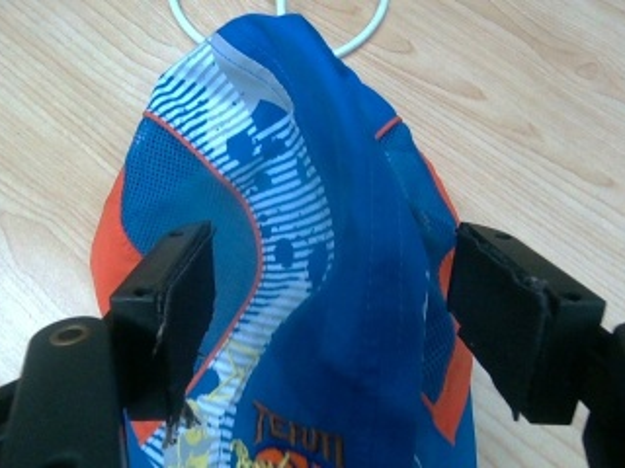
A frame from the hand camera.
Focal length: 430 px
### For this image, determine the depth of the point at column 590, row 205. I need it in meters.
Close to 0.237 meters.

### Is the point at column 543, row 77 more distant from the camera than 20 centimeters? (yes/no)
yes

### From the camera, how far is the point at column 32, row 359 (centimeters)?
About 5.9 centimeters from the camera.

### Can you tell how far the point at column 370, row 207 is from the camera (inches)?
It's roughly 4.6 inches from the lens.

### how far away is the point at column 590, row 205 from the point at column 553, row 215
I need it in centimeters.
I'd say 2.3 centimeters.

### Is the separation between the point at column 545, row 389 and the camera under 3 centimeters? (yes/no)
no

